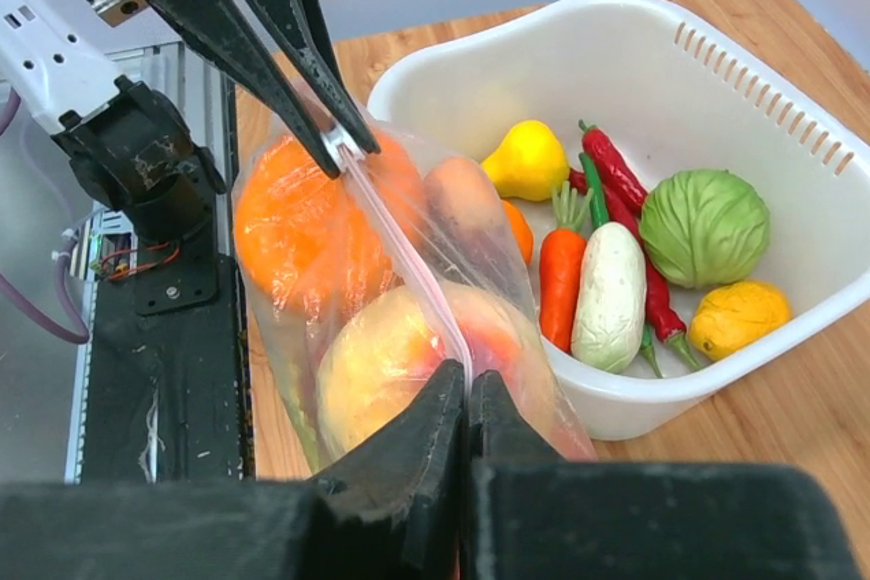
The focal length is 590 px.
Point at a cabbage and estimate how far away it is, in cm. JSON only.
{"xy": [703, 227], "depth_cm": 44.0}
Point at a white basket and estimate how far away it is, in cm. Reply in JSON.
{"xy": [610, 60], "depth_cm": 53.1}
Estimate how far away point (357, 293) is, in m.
0.203
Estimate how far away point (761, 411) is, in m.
0.455
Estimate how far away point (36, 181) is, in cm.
59.6
